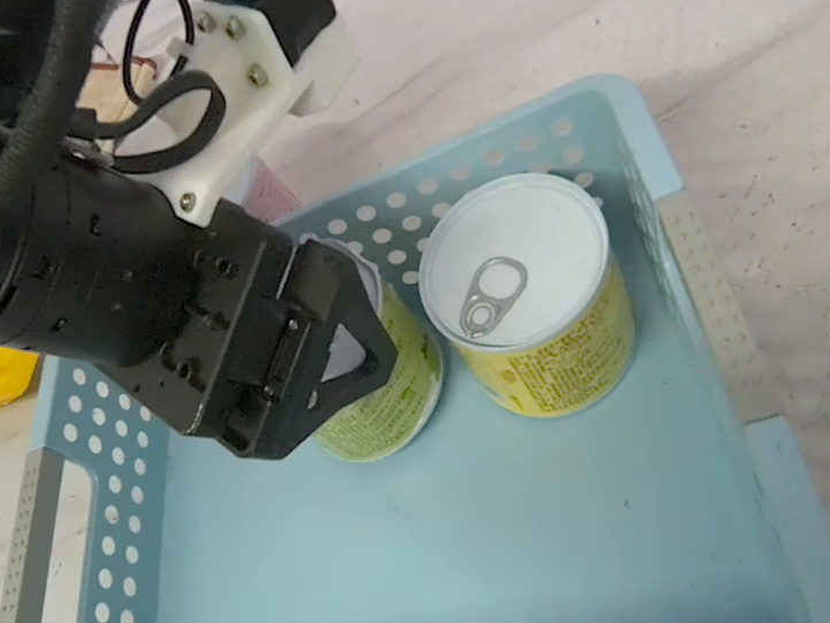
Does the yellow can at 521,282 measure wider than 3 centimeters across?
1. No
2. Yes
2
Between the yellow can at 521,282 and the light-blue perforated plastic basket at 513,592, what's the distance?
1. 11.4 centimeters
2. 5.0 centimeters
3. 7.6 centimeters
1
